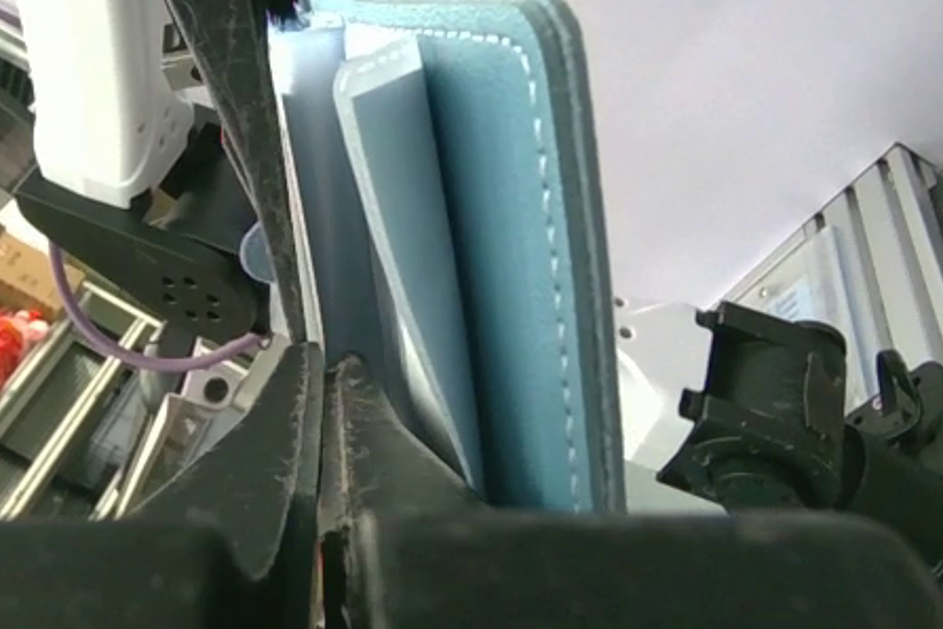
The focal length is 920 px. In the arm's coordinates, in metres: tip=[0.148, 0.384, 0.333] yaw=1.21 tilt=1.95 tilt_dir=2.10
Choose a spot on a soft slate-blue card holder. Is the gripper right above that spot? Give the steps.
Soft slate-blue card holder: at (503, 55)
Where the gripper would land: below the image
Gap right in the image ~ 0.049 m
Gap up in the image ~ -0.046 m, after correcting for the viewing angle (in raw pixels, the point is above the landing spot)
Image right, in the arm's axes = (cos(yaw), sin(yaw)) = (cos(1.21), sin(1.21)) = (0.353, 0.936)
Image up, in the arm's axes = (-sin(yaw), cos(yaw)) = (-0.936, 0.353)
Move = gap right * image right + gap up * image up = 0.049 * (0.353, 0.936) + (-0.046) * (-0.936, 0.353) = (0.060, 0.030) m
New position = tip + move = (0.148, 0.384) + (0.060, 0.030) = (0.208, 0.414) m
Distance to move = sqrt(0.060**2 + 0.030**2) = 0.067 m
Lined up (within 0.02 m)? 0.067 >= 0.02, so no
